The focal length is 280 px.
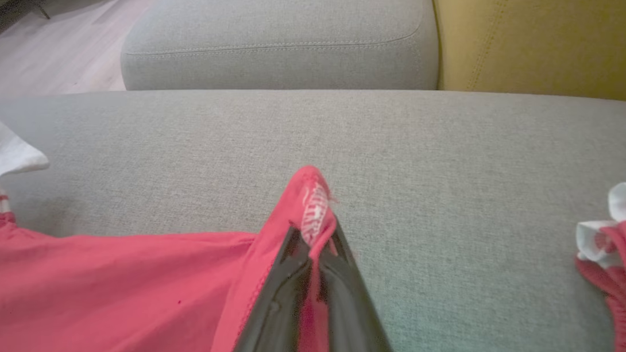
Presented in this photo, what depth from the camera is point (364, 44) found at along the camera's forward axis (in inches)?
16.64

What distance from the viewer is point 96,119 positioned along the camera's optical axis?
0.313 metres

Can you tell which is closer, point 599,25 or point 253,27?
point 599,25

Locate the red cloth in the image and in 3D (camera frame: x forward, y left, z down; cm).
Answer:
[87, 290], at (16.6, 14.0, 7.1)

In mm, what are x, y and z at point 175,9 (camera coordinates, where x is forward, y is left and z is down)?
(513, 243, -295)

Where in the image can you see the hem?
[313, 209]

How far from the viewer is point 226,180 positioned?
0.222 meters

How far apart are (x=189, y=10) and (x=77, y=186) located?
1.292 ft

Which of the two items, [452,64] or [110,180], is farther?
[452,64]

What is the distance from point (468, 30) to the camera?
0.374 m

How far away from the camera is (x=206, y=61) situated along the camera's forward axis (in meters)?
0.468

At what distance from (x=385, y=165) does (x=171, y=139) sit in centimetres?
19.7

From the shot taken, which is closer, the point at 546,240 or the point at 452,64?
the point at 546,240

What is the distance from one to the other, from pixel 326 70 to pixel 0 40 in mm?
2331

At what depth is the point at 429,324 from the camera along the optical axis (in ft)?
0.472

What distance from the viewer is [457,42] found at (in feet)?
1.328

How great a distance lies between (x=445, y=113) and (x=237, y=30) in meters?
0.355

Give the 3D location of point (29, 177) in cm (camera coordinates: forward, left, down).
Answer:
(25.8, 27.0, 0.0)

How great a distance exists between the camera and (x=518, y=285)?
151 mm
